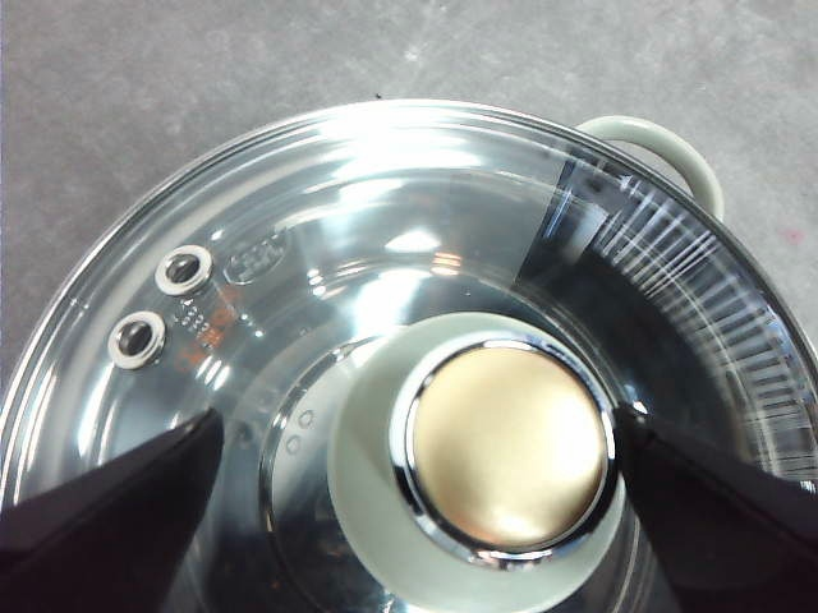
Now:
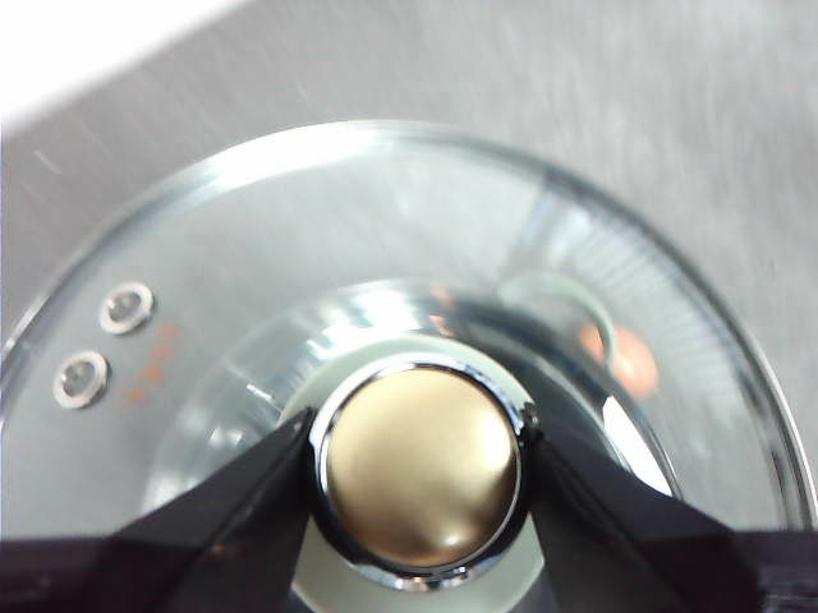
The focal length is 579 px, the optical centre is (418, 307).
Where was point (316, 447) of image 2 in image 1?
moved
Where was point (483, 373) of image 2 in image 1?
moved
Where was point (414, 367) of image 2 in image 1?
moved
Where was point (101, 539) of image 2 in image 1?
on the gripper
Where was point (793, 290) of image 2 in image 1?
out of view
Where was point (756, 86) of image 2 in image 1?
out of view
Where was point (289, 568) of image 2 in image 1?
on the gripper
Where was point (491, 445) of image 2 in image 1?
moved
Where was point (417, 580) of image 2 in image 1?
moved
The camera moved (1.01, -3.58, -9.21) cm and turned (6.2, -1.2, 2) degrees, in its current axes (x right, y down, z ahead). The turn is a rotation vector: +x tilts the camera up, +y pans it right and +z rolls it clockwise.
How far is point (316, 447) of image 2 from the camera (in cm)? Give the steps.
Match in image 1: it moved, so can't triangulate
Estimated depth ≈ 11.4 cm
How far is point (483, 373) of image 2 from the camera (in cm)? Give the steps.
Match in image 1: it moved, so can't triangulate
Estimated depth ≈ 11.9 cm
